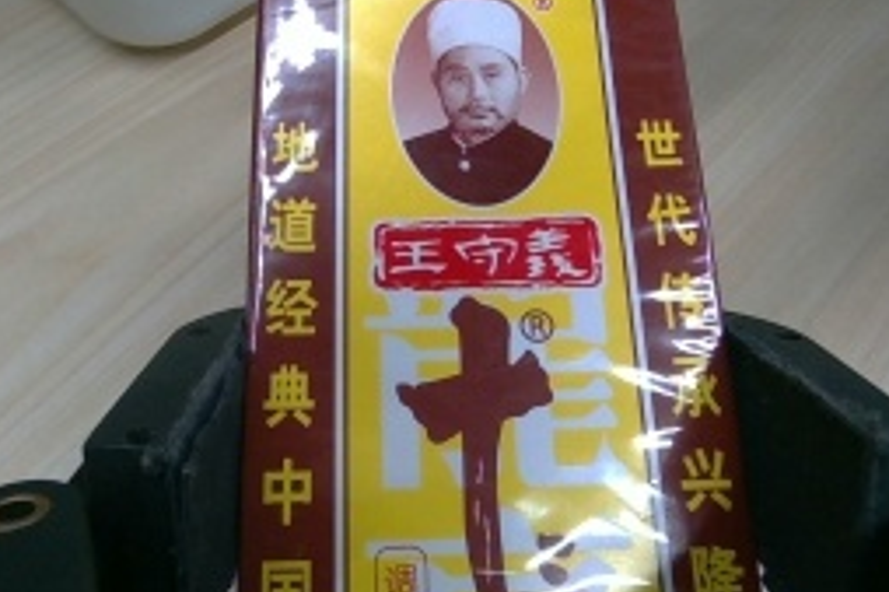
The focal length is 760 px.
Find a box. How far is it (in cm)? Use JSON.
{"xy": [502, 586], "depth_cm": 7.3}
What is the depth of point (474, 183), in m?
0.09
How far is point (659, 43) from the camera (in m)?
0.09
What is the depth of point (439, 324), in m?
0.08
